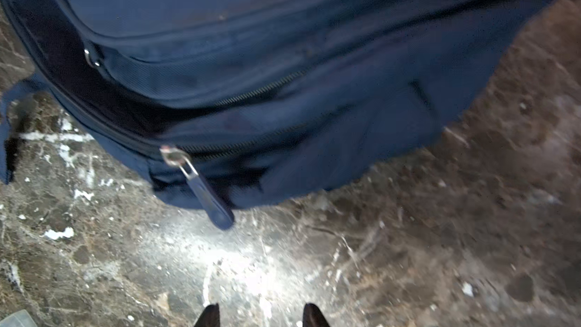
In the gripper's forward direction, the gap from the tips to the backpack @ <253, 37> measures 0.067 m.
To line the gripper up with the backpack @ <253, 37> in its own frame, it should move 0.003 m to the left and 0.095 m up.
